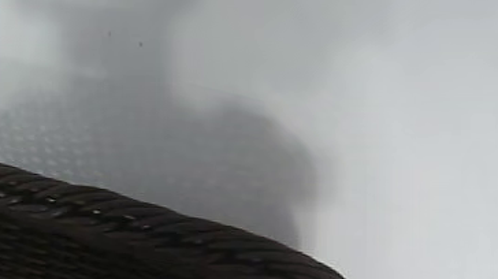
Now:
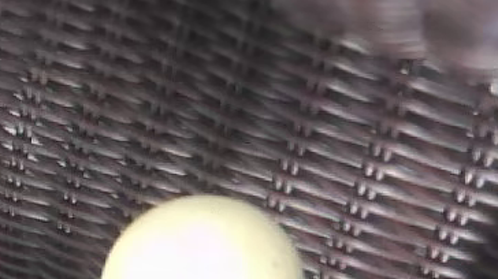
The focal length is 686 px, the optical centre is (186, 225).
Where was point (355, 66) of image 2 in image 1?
out of view
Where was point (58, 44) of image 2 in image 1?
out of view
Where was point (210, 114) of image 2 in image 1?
out of view
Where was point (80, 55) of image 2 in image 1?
out of view
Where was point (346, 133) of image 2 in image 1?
out of view
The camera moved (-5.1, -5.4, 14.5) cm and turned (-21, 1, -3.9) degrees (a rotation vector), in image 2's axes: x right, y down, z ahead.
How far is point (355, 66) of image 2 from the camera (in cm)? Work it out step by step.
Same point in image 1: out of view, so can't triangulate
Estimated depth ≈ 18.2 cm
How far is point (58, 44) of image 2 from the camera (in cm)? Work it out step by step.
Same point in image 1: out of view, so can't triangulate
Estimated depth ≈ 20.8 cm
